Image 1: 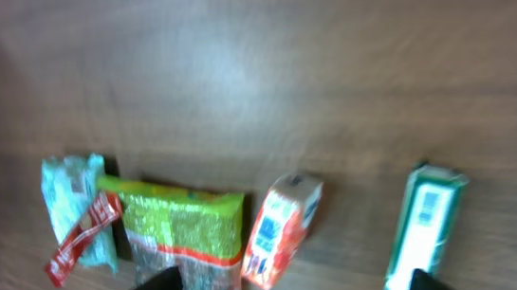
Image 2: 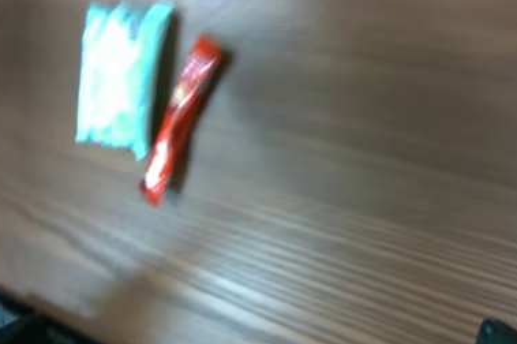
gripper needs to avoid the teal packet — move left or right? right
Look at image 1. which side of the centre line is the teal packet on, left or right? left
